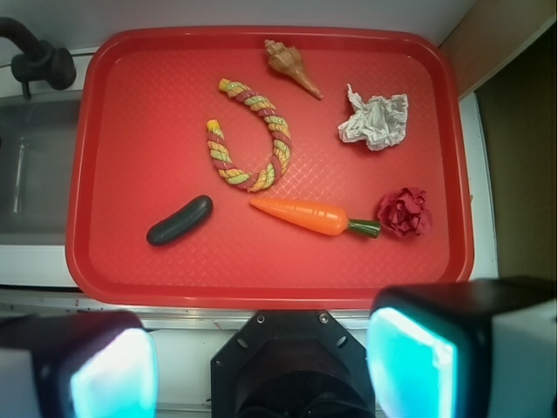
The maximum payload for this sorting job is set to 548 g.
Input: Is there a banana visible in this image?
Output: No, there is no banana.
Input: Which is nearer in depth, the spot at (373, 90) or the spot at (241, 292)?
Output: spot at (241, 292)
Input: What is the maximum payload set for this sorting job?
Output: 548 g
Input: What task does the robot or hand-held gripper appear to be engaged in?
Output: The gripper appears to be positioned over a tray of assorted small objects, possibly to pick one up.
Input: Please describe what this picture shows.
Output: The picture shows a red tray holding a seashell, a twisted multicoloured rope-like item, a crumpled piece of white paper, a dark elongated object, a carrot and a red flower, with gripper parts visible at the bottom edge.
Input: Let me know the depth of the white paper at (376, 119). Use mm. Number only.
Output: 280
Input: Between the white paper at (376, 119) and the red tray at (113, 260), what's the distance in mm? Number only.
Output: 292
